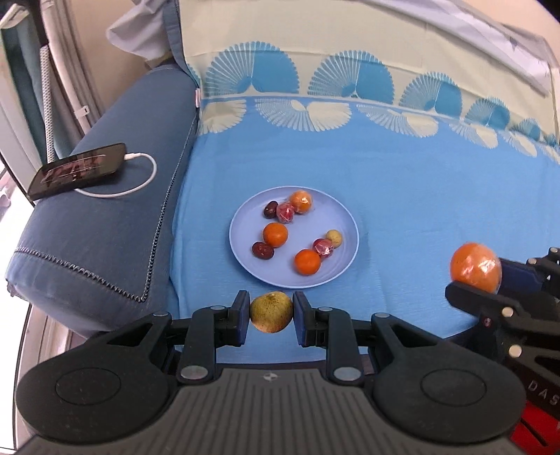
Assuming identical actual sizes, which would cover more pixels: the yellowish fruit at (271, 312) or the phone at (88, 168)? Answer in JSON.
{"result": "the yellowish fruit"}

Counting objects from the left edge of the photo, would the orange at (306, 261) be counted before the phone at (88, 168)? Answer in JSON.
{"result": "no"}

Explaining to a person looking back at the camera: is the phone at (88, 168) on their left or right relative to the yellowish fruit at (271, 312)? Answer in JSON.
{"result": "right"}

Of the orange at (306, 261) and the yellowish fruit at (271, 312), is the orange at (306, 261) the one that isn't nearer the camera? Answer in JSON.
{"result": "yes"}

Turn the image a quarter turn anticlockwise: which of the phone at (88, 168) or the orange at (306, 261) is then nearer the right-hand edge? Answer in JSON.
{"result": "the orange"}

